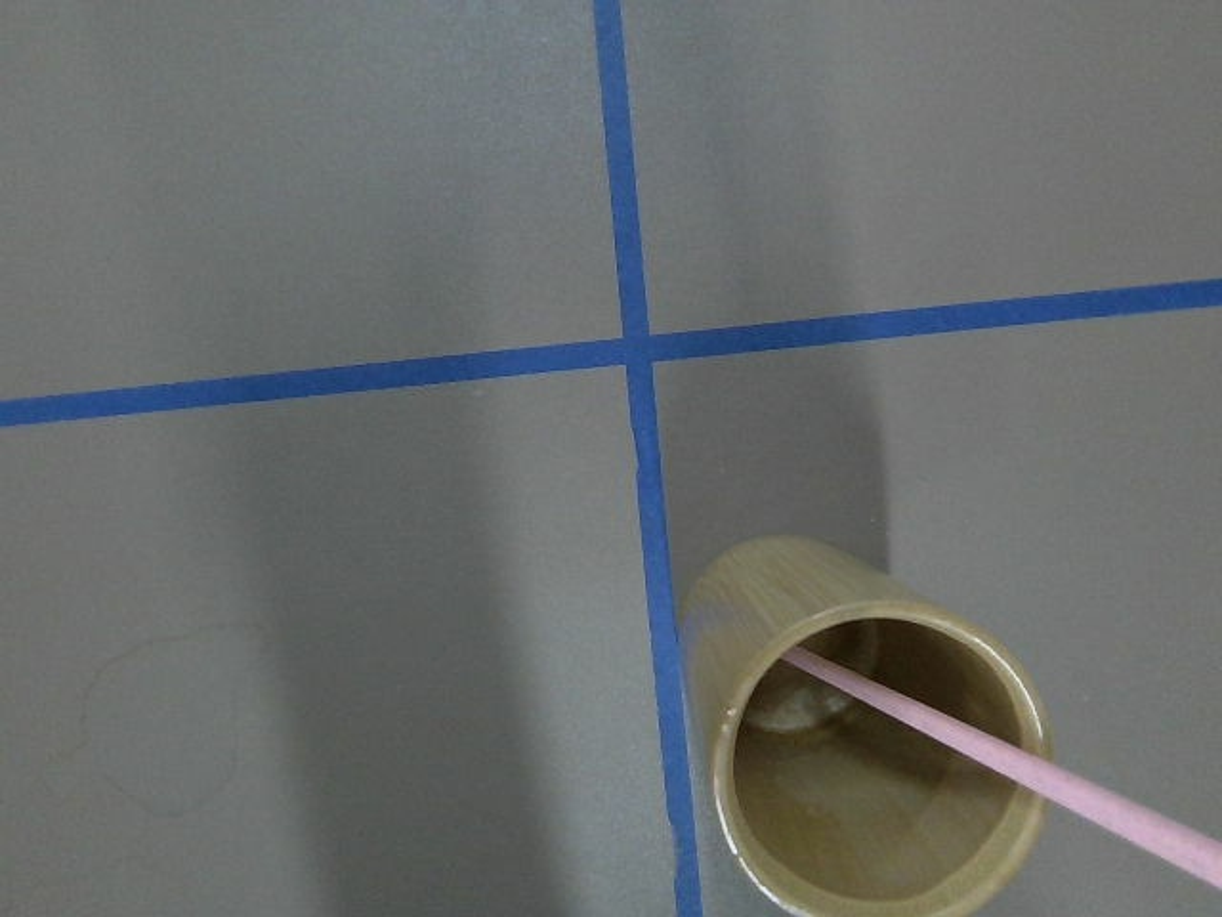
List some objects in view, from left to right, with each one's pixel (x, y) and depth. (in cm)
bamboo cup: [831, 805]; 27.0 cm
pink straw: [1179, 845]; 16.6 cm

